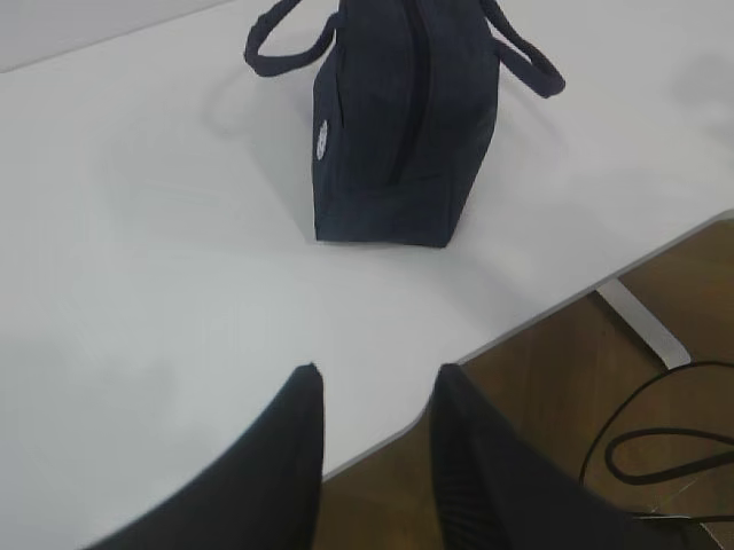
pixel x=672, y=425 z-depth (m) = 1.10
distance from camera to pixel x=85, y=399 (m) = 0.43
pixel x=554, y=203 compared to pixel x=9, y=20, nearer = pixel x=554, y=203
